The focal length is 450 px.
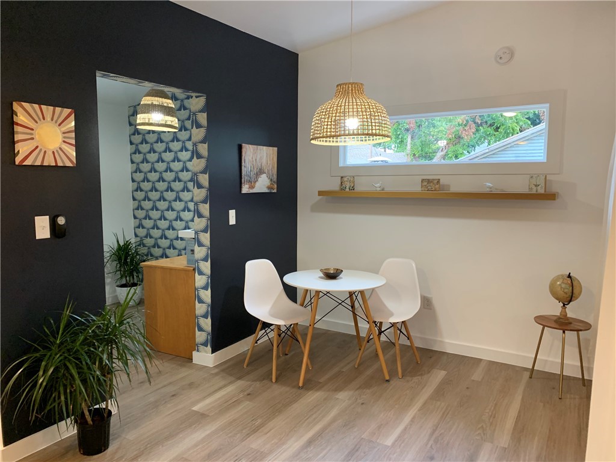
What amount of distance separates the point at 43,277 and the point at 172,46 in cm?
170

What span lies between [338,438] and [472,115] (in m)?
2.64

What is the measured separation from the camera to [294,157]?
4.41 metres

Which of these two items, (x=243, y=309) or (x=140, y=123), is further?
(x=243, y=309)

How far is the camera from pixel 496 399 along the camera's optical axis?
3.00m

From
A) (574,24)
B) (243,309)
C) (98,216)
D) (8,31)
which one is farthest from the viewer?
(243,309)

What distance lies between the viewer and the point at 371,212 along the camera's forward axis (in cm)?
411

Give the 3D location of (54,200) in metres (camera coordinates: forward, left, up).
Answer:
(2.41, 1.35, 0.16)

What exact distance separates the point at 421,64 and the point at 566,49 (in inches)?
41.4

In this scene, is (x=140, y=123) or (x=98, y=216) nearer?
(x=98, y=216)

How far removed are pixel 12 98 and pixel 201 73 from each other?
1371 millimetres

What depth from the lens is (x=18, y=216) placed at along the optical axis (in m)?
2.25

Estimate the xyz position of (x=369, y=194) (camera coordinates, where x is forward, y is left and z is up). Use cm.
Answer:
(390, -53, 32)

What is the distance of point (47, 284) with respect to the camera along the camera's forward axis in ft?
7.88

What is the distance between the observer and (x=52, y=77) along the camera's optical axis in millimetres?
2355

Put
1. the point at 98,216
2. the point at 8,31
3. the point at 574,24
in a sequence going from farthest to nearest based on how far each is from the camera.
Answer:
1. the point at 574,24
2. the point at 98,216
3. the point at 8,31

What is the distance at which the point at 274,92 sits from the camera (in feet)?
13.3

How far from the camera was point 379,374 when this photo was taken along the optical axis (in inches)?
134

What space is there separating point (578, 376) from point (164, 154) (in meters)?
4.48

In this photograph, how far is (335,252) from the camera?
4.35m

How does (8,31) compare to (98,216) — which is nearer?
(8,31)

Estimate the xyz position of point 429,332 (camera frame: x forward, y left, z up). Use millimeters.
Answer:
(3922, -1048, -882)

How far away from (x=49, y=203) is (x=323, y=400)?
2028 mm
